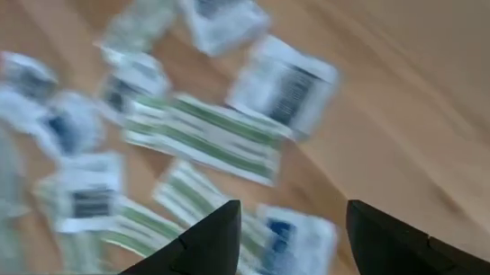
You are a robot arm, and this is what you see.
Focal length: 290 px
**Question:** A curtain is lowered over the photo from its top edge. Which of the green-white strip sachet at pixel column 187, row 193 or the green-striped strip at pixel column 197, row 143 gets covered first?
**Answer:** the green-striped strip

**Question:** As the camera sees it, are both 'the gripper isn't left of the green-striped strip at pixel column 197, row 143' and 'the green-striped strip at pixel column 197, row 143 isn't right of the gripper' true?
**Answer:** yes

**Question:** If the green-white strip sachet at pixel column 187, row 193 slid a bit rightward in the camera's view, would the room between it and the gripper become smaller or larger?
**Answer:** smaller

